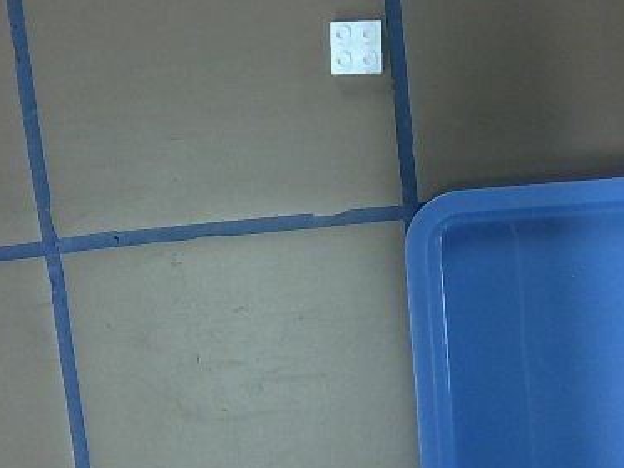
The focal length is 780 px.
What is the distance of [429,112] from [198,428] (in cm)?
26.4

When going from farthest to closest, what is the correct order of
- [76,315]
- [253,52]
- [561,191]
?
[76,315] → [253,52] → [561,191]

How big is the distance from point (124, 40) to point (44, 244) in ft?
0.479

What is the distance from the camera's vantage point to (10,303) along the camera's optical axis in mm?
533

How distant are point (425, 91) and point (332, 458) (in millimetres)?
256

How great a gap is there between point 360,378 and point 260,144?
17.0 cm

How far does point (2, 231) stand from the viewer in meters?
0.525

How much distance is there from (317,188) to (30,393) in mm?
243

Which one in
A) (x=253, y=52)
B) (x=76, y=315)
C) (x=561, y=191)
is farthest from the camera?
(x=76, y=315)

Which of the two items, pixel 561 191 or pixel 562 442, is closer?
pixel 561 191

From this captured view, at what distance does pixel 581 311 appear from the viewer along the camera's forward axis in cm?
50.6

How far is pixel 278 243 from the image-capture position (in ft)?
1.688

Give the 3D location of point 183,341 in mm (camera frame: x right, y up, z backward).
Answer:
(-87, -73, -529)

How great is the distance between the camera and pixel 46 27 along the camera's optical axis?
1.652ft

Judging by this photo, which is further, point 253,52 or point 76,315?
point 76,315

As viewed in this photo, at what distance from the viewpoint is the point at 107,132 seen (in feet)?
1.676

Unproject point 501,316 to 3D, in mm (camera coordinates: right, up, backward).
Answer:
(125, -55, -510)

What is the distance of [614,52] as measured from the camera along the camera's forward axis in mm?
483

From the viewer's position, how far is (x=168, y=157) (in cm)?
51.1

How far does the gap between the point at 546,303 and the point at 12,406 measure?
1.210ft

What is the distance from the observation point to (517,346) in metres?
0.512

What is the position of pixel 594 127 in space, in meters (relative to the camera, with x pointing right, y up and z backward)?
(0.181, 0.068, -0.490)
